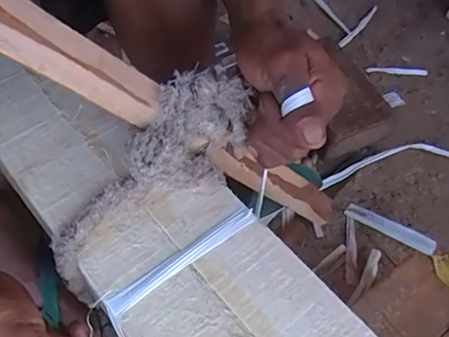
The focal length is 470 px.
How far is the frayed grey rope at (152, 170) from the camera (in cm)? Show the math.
Edges: (236, 76), (61, 277)
Real size ~ 20.4 cm
Apparent size = sqrt((236 - 61)**2 + (277 - 76)**2) = 267 px
Distance = focal length * real size / apparent size = 470 * 20.4 / 267 = 35.9 cm
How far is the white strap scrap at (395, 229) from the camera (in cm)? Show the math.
Edges: (347, 206), (435, 250)
Real size ~ 13.8 cm
Apparent size = sqrt((435 - 347)**2 + (250 - 206)**2) = 98 px
Distance = focal length * real size / apparent size = 470 * 13.8 / 98 = 66.2 cm
